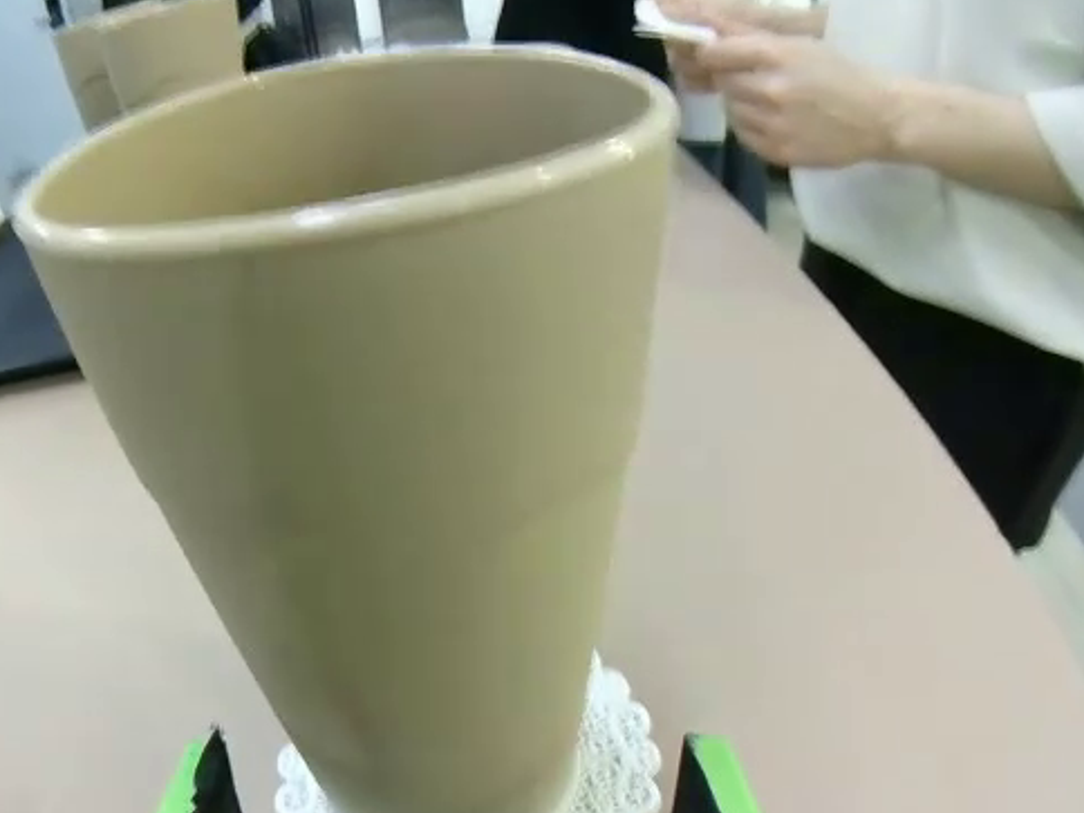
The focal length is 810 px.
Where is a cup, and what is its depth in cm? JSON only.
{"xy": [348, 287], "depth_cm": 6.8}
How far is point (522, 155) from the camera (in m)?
0.13
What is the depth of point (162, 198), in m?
0.12
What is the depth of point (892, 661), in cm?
20.6
